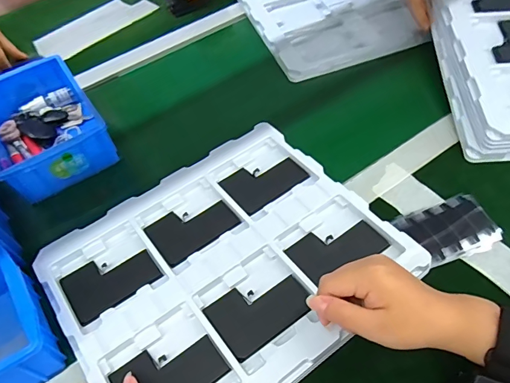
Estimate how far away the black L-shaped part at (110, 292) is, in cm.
42.2
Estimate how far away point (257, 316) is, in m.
0.385
